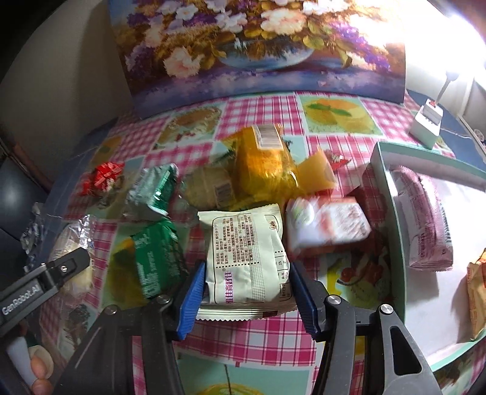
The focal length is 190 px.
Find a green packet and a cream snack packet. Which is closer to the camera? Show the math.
Green packet: pixel (161, 263), depth: about 14.2 cm
Cream snack packet: pixel (247, 275), depth: about 10.4 cm
Comparison: 10.4 < 14.2
Answer: cream snack packet
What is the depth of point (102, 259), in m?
0.19
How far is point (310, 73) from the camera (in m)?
0.24
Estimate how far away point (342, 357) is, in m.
0.04
